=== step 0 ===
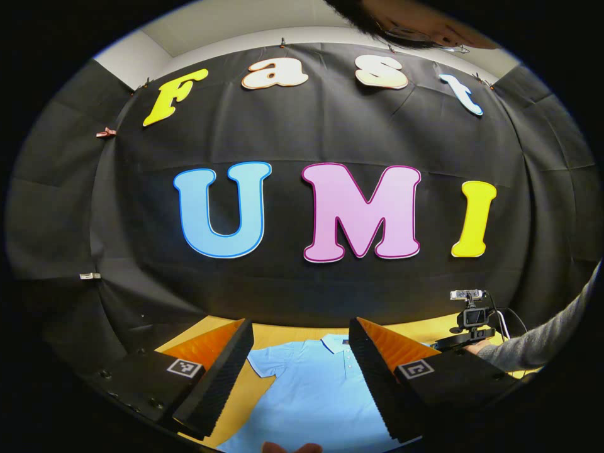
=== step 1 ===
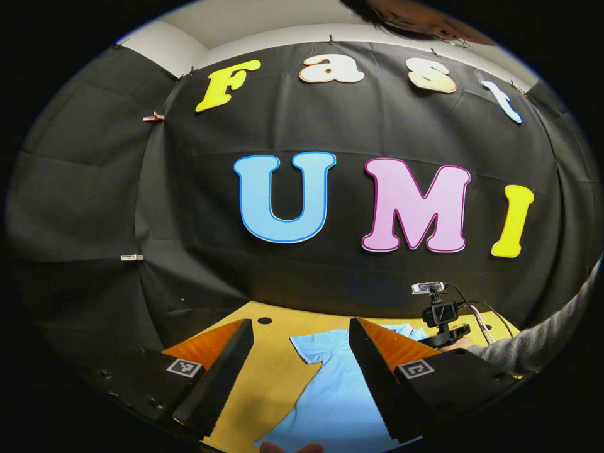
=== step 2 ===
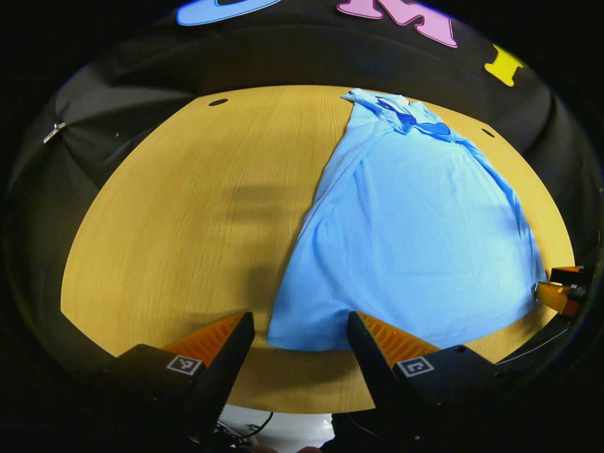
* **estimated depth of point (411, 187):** 8.0 inches.
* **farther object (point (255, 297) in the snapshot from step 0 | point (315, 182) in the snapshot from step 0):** Point (255, 297) in the snapshot from step 0.
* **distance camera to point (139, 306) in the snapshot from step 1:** 22.0 inches.
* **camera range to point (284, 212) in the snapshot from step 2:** 7.7 inches.
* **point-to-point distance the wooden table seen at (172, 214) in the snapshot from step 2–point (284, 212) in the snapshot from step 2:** 5.3 inches.
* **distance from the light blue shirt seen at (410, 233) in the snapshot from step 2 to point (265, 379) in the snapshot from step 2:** 7.6 inches.
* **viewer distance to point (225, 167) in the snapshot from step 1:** 24.5 inches.
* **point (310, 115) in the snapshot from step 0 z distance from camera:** 20.5 inches.
